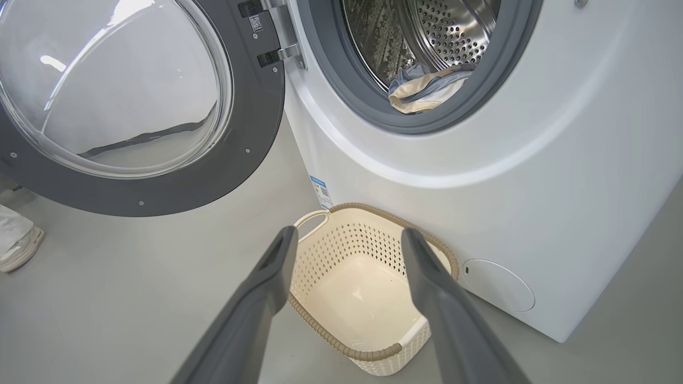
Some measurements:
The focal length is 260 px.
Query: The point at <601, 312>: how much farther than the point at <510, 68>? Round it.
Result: Around 14 cm.
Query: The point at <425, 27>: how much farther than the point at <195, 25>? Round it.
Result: Around 20 cm.
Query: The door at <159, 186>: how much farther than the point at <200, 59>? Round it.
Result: Around 7 cm.
